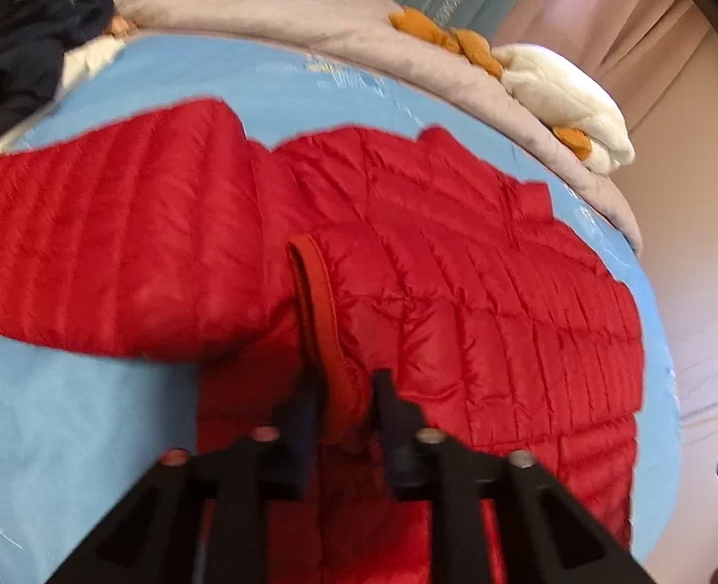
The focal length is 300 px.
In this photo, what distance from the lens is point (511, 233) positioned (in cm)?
26.1

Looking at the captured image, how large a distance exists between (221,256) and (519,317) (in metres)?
0.17

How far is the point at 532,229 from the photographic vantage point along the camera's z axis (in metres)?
0.28

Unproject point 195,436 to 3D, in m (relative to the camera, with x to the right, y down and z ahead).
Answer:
(-0.075, 0.065, 0.112)

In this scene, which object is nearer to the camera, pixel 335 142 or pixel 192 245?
pixel 192 245

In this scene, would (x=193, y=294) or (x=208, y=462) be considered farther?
(x=193, y=294)

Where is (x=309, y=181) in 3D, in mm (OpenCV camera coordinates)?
(-30, -68, 176)

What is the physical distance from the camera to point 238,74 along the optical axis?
0.28m

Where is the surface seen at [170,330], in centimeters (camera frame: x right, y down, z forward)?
(-7.4, 1.5, 10.2)

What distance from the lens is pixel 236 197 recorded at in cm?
13.4

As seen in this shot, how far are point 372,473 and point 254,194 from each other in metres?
0.14

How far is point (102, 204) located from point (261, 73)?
29.7 cm

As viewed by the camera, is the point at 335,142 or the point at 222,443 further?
the point at 335,142

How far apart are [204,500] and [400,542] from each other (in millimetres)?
85

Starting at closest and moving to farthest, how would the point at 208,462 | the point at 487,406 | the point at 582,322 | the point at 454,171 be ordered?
the point at 208,462
the point at 487,406
the point at 582,322
the point at 454,171

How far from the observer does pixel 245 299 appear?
0.12 metres

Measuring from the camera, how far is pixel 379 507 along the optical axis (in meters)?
0.10

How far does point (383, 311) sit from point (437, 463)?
70mm

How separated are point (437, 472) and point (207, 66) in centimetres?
44.8

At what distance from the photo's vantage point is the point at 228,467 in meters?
0.06

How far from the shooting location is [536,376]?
0.501 ft

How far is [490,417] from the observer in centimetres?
12.8

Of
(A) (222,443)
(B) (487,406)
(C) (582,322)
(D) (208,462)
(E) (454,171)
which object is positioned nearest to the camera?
(D) (208,462)
